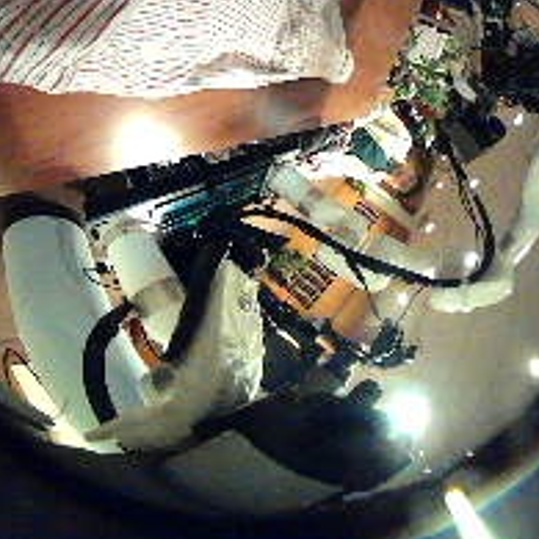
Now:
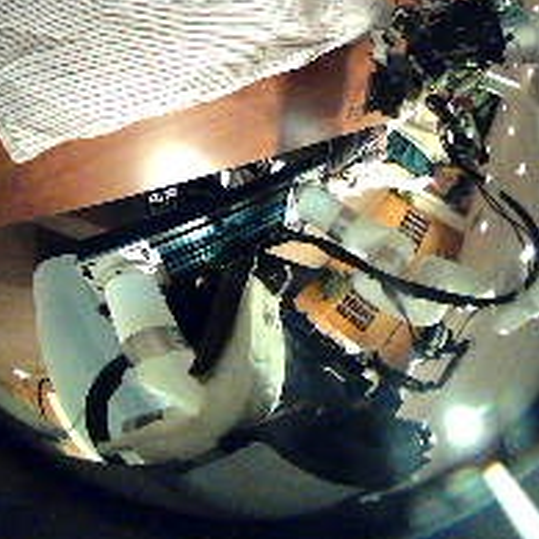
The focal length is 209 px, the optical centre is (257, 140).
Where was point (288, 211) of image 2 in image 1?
[265, 185]
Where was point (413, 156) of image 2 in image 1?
[373, 152]
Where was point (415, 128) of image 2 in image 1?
[380, 128]
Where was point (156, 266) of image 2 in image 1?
[157, 225]
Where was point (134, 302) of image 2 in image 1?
[138, 258]
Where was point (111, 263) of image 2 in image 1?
[118, 222]
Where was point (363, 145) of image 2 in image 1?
[330, 137]
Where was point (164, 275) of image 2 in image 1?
[158, 234]
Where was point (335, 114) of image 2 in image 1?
[320, 109]
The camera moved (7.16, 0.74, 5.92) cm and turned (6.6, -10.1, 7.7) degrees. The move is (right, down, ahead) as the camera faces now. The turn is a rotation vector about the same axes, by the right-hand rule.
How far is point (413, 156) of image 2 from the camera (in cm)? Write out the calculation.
Match in image 1: (373, 152)
Lens distortion: too large to triangulate
Estimated depth ~ 105.5 cm
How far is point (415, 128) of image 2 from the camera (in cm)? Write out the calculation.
Match in image 1: (380, 128)
Lens distortion: too large to triangulate
Estimated depth ~ 102.9 cm
